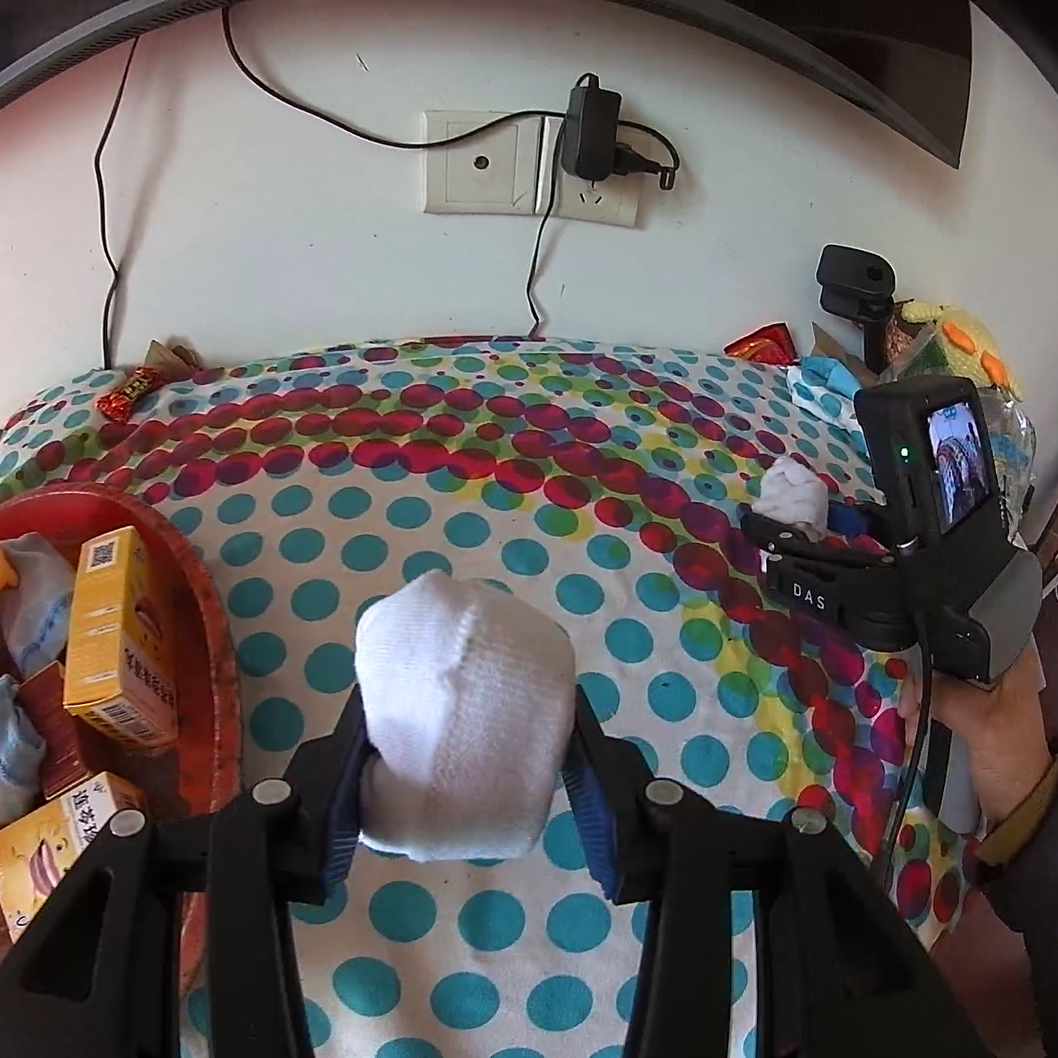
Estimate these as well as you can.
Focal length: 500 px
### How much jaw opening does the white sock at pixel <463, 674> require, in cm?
3.8 cm.

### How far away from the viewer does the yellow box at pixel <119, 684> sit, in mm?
143 mm.

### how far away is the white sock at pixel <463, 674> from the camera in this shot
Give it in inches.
3.4 in.

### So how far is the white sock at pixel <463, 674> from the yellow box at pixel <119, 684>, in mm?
138 mm.

